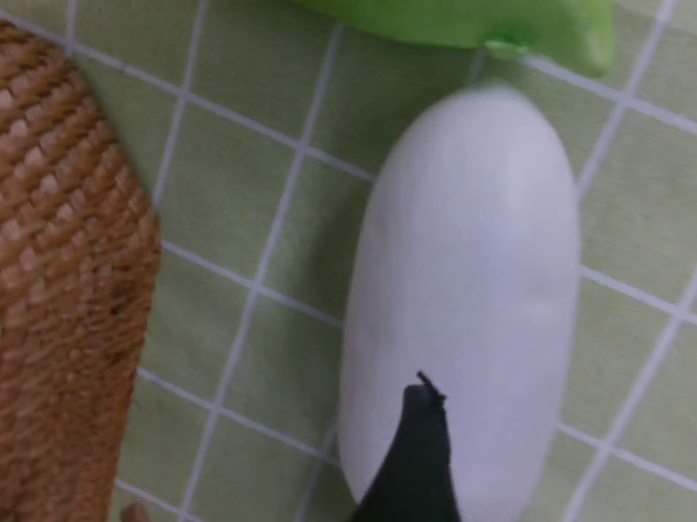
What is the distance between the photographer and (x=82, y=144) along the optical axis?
0.18 m

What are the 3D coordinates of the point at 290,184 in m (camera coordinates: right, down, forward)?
(-0.017, -0.023, 0.198)

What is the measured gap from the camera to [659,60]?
6.68 inches

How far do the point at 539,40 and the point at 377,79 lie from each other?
2.21 inches

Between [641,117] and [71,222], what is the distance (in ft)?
0.49

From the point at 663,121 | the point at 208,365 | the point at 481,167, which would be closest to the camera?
the point at 481,167

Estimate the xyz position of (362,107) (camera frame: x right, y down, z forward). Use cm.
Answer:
(0.4, -4.4, 18.8)

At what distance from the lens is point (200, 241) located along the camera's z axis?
0.21 meters

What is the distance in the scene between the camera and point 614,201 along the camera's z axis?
0.582ft

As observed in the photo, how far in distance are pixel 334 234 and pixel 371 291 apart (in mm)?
47

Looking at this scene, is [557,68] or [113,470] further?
[113,470]

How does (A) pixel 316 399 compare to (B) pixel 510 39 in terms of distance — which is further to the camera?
(A) pixel 316 399

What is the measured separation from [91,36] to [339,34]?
7.8 cm

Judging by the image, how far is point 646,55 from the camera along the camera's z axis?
17.0 cm

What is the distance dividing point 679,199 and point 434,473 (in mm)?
123

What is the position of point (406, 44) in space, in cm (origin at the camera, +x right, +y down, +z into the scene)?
(1.6, -5.9, 18.0)

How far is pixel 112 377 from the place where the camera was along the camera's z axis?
0.677 feet

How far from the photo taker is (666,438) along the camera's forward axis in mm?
184

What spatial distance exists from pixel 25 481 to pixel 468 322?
12.5cm

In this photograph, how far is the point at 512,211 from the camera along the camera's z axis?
0.443 feet

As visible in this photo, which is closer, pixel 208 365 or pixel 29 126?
pixel 29 126

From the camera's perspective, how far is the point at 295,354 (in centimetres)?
20.7

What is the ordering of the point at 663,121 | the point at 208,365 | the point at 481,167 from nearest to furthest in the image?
the point at 481,167 < the point at 663,121 < the point at 208,365
